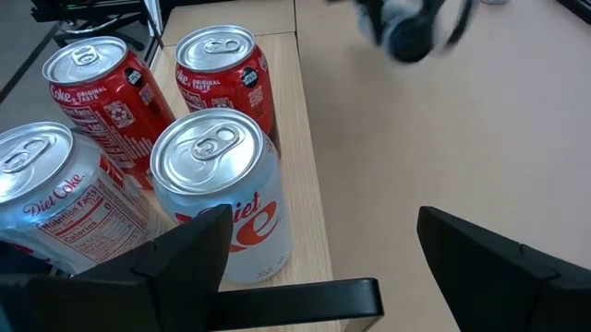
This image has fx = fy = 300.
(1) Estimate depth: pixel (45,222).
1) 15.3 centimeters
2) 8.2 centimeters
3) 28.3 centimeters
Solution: 1)
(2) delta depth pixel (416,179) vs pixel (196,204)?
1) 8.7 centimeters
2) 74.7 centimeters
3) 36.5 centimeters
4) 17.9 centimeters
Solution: 4)
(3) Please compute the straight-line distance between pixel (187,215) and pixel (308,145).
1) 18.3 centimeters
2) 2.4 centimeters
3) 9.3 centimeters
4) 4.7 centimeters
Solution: 1)
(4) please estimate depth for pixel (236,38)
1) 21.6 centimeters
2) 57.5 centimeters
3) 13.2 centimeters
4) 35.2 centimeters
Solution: 1)
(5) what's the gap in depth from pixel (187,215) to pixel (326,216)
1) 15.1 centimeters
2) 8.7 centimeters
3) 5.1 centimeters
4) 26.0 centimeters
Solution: 1)
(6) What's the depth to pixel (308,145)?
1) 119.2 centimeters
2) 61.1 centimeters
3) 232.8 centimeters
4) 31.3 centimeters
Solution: 4)
